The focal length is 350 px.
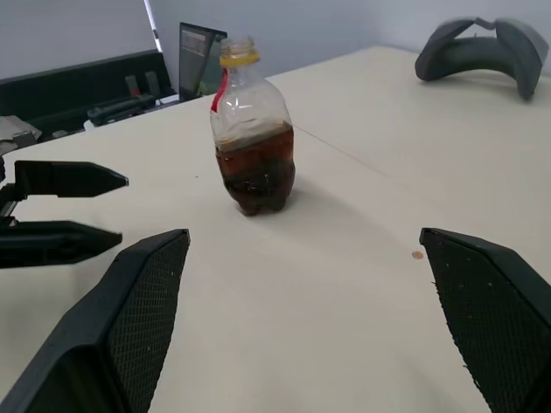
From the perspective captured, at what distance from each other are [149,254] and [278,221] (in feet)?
0.85

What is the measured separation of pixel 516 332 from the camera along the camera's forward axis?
0.06 metres

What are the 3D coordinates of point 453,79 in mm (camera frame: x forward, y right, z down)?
(577, 298, -212)

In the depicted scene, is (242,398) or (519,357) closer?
(519,357)

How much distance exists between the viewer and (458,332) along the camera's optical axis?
0.08 metres

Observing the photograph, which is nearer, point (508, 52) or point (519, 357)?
point (519, 357)

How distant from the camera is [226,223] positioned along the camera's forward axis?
13.23 inches

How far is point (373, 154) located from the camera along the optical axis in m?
0.41

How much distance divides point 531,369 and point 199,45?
94.7 cm

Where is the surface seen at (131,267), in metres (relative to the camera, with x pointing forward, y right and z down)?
(0.070, -0.030, 0.013)

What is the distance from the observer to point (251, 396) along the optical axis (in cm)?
19.9

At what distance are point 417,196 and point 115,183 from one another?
26.9 cm

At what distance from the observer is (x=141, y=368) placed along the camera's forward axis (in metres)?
0.07

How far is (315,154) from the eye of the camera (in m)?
0.43

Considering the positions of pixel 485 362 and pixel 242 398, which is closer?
pixel 485 362

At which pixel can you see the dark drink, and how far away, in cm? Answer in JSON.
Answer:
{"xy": [255, 169], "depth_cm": 30.6}

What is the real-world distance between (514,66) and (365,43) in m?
0.42

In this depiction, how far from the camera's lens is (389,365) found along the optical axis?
0.20 m
